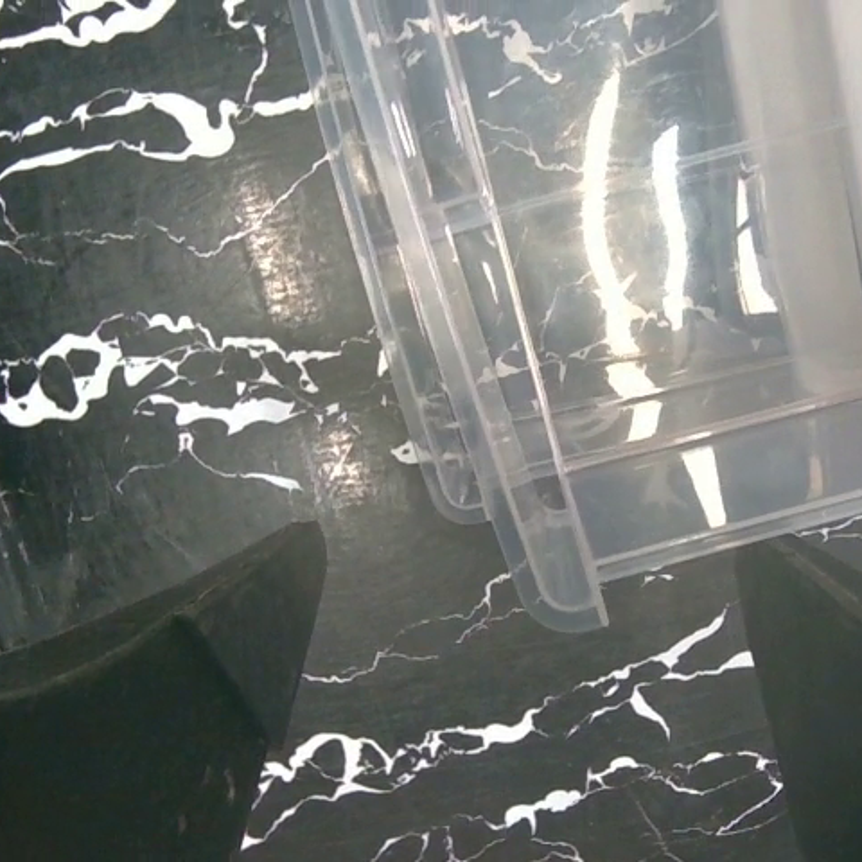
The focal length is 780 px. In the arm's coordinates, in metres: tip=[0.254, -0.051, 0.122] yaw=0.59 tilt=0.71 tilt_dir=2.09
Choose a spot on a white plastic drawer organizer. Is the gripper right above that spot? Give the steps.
White plastic drawer organizer: at (713, 211)
Going straight down, the gripper lands at: (507, 440)
Error right in the picture ≈ 0.066 m
Error up in the picture ≈ 0.073 m
Picture right, in the arm's axes = (cos(yaw), sin(yaw)) = (cos(0.59), sin(0.59)) = (0.831, 0.556)
Picture up, in the arm's axes = (-sin(yaw), cos(yaw)) = (-0.556, 0.831)
Move = error right × picture right + error up × picture up = 0.066 × (0.831, 0.556) + 0.073 × (-0.556, 0.831) = (0.014, 0.097) m
New position = tip + move = (0.254, -0.051) + (0.014, 0.097) = (0.268, 0.046) m
Length of the move = √(0.014² + 0.097²) = 0.098 m
Lined up (within 0.02 m)? 0.098 ≥ 0.02, so no
